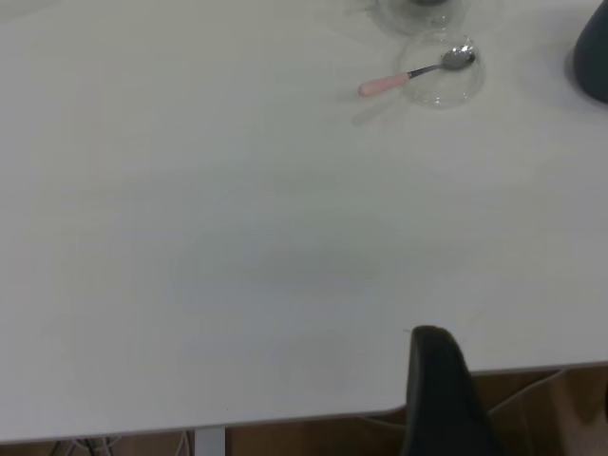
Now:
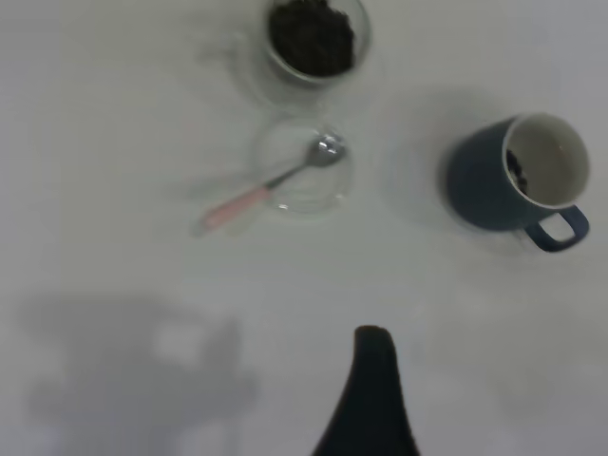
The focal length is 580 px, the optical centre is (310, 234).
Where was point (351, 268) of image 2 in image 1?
[493, 143]
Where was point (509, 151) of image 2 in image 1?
out of view
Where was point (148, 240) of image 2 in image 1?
[314, 131]
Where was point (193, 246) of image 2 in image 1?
[350, 133]
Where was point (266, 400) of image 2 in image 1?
[423, 245]
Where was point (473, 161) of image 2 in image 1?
[594, 31]
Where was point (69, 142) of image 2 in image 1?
[254, 72]
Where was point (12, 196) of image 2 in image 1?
[216, 106]
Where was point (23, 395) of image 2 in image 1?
[224, 235]
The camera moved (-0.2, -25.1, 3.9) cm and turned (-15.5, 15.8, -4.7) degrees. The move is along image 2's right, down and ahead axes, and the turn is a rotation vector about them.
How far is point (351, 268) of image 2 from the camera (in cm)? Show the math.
Match in image 1: (493, 143)
Lens distortion: small
With the camera's turn undone = (493, 143) rotated by (15.5, -15.8, 4.7) degrees = (348, -11)
Parallax in y = -11 - 268 = -279 px
Pixels from centre = -11 - 234 = -245 px
Depth = (focal length * move down - pixels from centre * move ahead) / parallax = (580 * (-25.1) - (-245) * 3.9) / (-279) = (-14558 - (-955.5)) / (-279) = -13602.5 / (-279) = 48.8 cm
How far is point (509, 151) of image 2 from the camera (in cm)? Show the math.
Match in image 1: out of view, so can't triangulate
Estimated depth: about 50.3 cm
